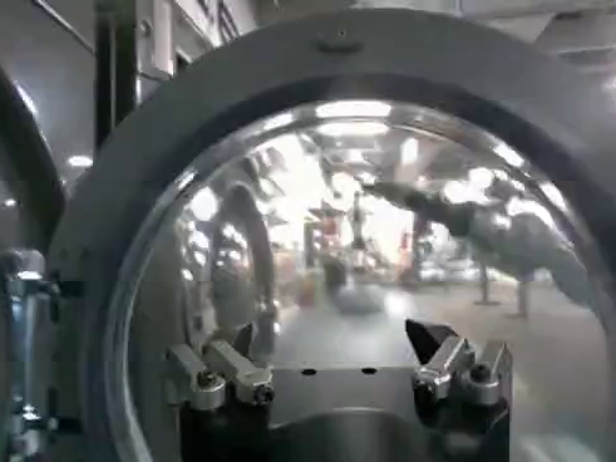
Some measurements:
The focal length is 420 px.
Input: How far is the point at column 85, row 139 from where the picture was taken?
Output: About 48.3 centimeters
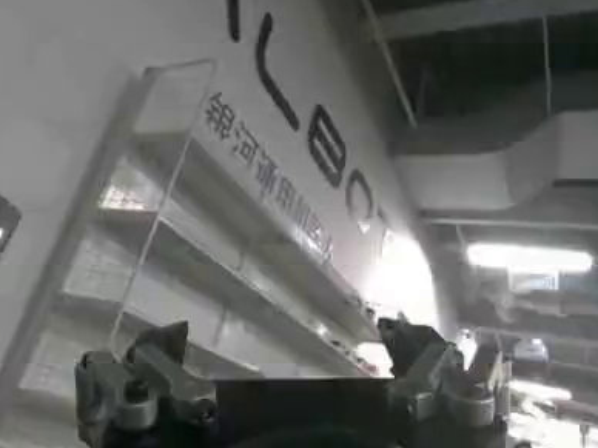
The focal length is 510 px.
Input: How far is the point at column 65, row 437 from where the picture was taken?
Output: About 171.9 centimeters
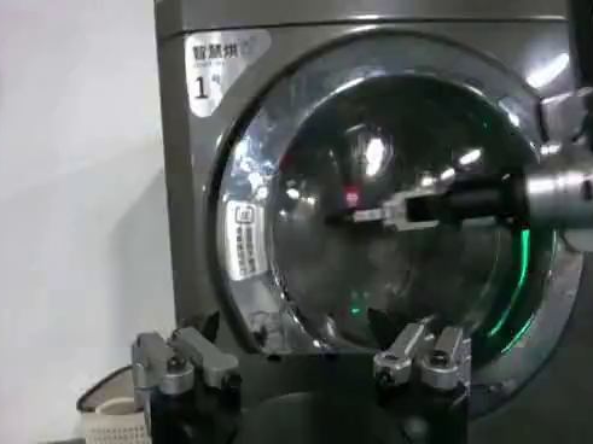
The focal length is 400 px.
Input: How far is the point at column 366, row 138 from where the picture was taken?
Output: About 62.8 centimeters
